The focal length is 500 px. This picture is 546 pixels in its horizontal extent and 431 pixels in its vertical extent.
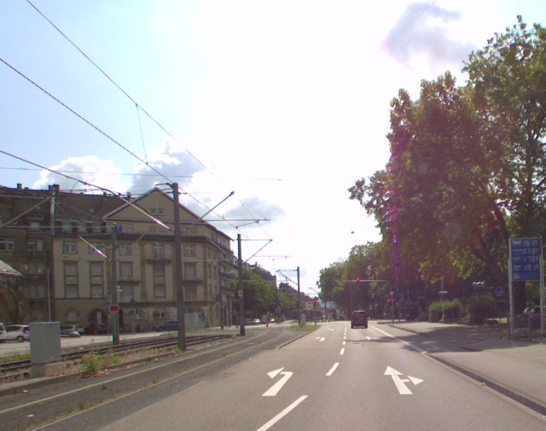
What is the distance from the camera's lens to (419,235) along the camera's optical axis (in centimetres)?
3595

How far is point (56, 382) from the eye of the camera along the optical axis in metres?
13.0

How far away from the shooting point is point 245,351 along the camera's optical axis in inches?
814

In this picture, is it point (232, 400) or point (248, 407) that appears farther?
point (232, 400)

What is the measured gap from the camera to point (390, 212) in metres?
37.7

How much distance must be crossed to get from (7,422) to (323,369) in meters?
7.14

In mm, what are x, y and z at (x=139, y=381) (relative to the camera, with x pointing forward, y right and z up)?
(12514, -3027, -3891)

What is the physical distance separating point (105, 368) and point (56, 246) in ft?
261

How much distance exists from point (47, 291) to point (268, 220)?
7303cm

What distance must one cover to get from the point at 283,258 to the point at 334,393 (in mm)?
29967

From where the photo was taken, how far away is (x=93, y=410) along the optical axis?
872 cm

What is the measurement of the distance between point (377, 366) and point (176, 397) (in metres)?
5.95

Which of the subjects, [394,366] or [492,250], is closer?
[394,366]

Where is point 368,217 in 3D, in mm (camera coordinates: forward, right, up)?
(37079, 7123, -34)

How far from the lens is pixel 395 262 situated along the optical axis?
77.0 m

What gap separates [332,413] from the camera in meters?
7.29

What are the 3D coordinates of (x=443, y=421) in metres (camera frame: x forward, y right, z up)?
(6.21, 2.29, -2.72)

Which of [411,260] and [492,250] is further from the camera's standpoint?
[411,260]

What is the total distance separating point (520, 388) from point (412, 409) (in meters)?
2.33

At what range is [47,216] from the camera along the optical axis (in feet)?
303

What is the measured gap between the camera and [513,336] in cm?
1910

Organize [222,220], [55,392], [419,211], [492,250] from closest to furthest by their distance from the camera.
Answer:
[55,392], [222,220], [419,211], [492,250]

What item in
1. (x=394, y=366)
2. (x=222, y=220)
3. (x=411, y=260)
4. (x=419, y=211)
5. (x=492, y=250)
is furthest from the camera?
(x=411, y=260)
